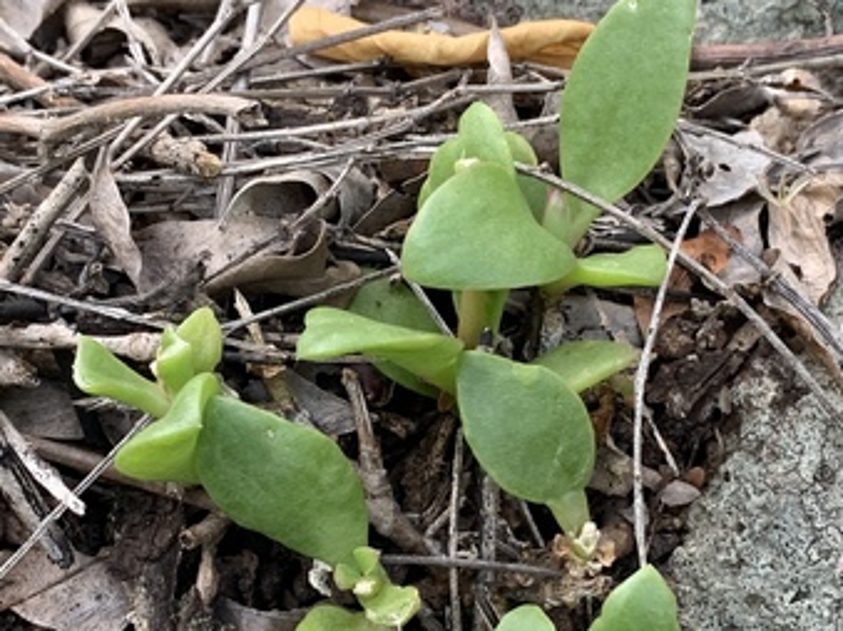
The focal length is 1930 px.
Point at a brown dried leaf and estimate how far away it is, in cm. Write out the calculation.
Pixel: (441, 45)
Edges: (289, 36), (580, 45)
Size in pixels = √((580 - 289)² + (45 - 36)²) = 291 px
Real size ≈ 8.6 cm
Depth = focal length × real size / size in pixels = 1930 × 8.6 / 291 = 57.0 cm
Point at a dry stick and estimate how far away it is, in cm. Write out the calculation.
Pixel: (642, 386)
Edges: (640, 562), (692, 202)
Size in pixels = √((692 - 640)² + (562 - 202)²) = 364 px
Real size ≈ 9.0 cm
Depth = focal length × real size / size in pixels = 1930 × 9.0 / 364 = 47.7 cm
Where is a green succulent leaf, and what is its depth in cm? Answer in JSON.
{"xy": [627, 90], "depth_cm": 48.0}
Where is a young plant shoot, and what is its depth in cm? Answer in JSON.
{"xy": [533, 249], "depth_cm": 46.3}
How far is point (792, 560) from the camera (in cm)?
49.4
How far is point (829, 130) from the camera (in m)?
0.56
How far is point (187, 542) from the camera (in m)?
0.48
